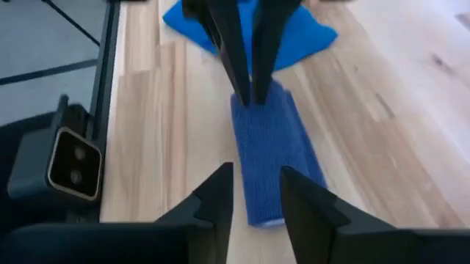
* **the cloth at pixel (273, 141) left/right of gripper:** right
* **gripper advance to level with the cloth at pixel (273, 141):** 4.8 centimeters
